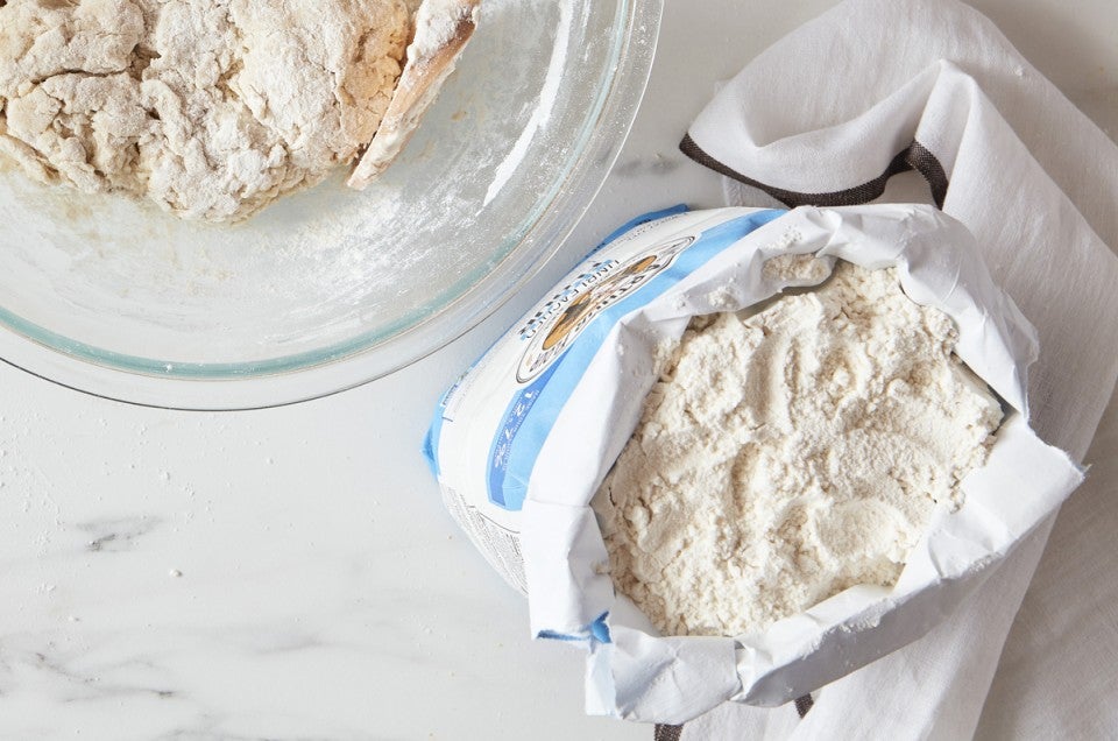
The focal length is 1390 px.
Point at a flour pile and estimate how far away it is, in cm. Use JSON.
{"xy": [792, 454], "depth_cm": 39.3}
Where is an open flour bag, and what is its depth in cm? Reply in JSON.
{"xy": [600, 401], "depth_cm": 38.4}
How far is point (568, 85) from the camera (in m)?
0.463
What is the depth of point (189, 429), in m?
0.513
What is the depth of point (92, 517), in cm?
51.6
